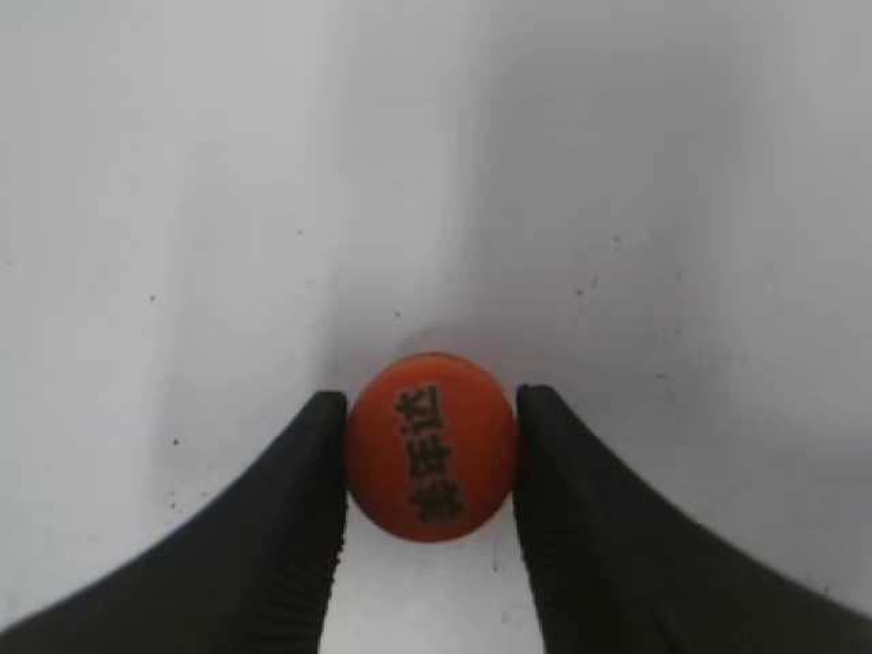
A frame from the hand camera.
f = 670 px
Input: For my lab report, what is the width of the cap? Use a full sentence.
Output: The width of the cap is 2.7 centimetres.
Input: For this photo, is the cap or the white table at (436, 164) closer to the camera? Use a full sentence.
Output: Out of the cap and the white table, closest to the camera is the cap.
